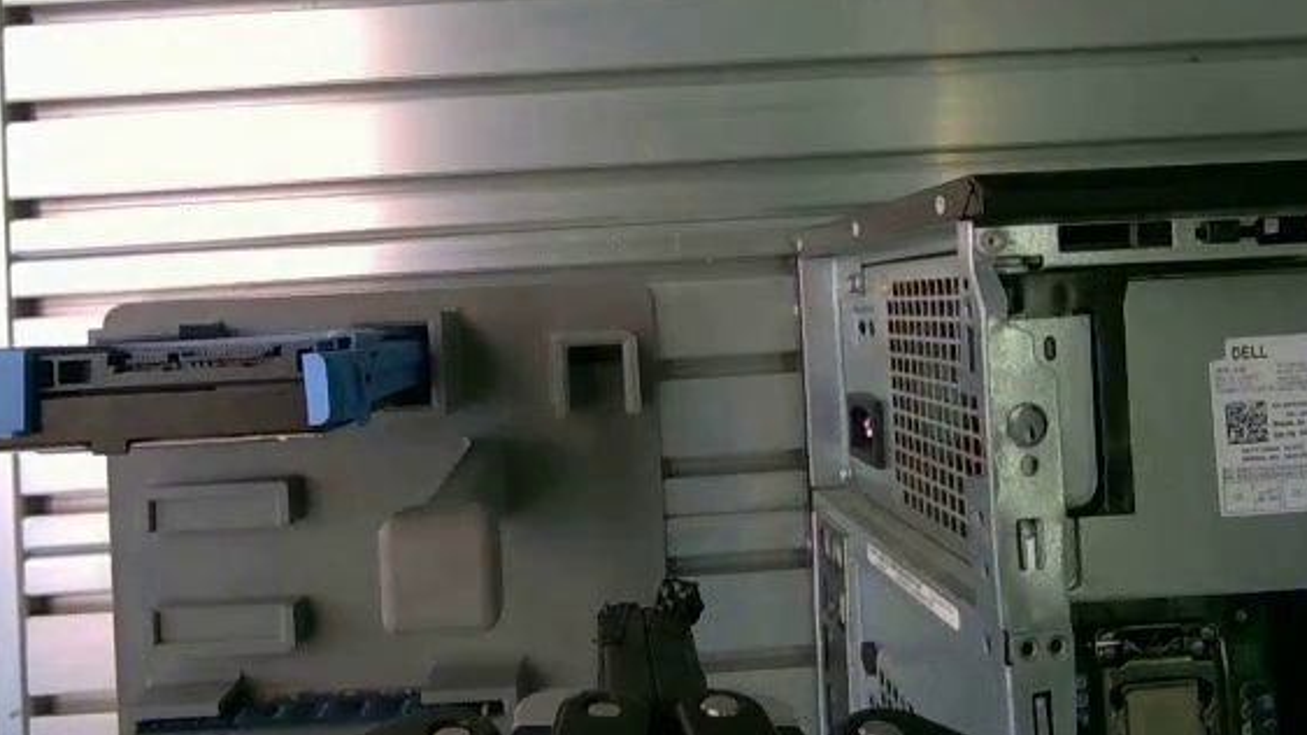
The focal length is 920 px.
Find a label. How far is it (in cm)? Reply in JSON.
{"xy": [1273, 380], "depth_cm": 21.8}
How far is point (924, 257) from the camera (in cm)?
27.4
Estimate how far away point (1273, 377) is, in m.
0.218
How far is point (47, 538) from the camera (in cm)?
36.5
